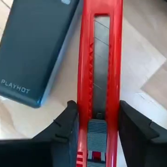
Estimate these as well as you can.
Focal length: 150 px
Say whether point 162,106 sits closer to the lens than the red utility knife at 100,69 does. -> no
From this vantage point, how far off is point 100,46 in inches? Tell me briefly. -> Somewhere near 4.1 inches.
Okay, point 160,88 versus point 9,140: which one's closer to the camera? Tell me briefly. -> Point 9,140 is in front.
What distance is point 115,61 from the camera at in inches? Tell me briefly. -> 3.8 inches, roughly.
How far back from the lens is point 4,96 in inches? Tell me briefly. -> Point 4,96 sits about 4.3 inches away.
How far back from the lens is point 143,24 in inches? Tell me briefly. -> The camera is 4.7 inches from point 143,24.
